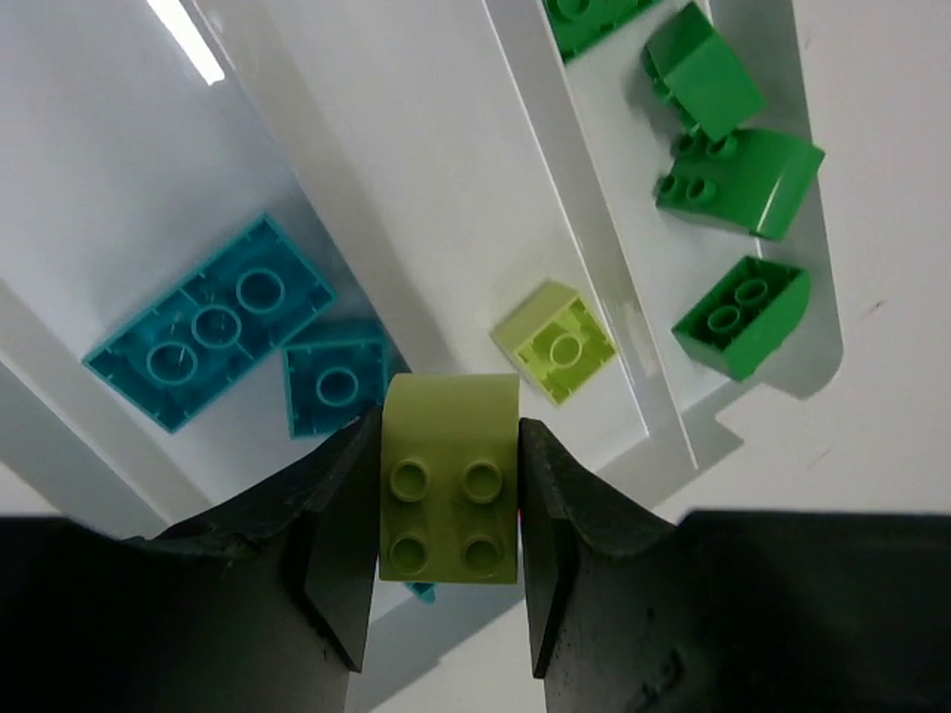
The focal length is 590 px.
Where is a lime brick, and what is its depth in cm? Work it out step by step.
Position in the image: (450, 427)
Edges: (449, 376), (449, 581)
Apparent size = 581 − 376 = 205 px
True size ≈ 4.7 cm
Depth = focal length × true size / apparent size = 590 × 4.7 / 205 = 13.5 cm
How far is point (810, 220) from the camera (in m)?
0.219
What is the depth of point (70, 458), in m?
0.184
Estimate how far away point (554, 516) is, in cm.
8.2
